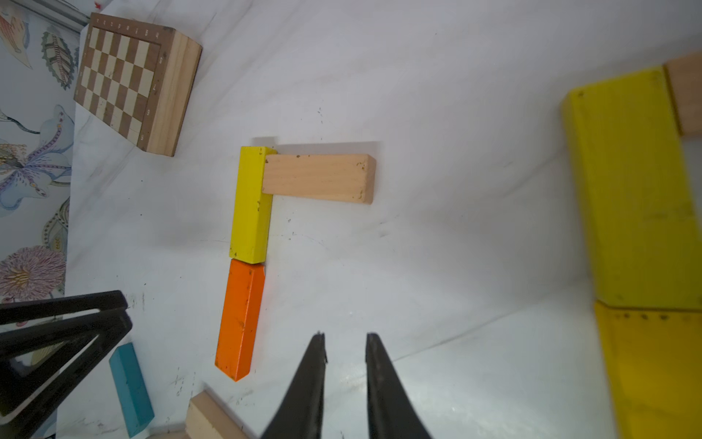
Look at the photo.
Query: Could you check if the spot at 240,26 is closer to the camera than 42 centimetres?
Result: Yes
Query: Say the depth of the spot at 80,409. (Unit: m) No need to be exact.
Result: 0.36 metres
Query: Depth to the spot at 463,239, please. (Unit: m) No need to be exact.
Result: 0.14 metres
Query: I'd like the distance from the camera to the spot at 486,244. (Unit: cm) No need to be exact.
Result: 13 centimetres
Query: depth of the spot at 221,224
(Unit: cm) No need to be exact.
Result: 24 centimetres
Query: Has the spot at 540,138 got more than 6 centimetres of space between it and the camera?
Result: Yes
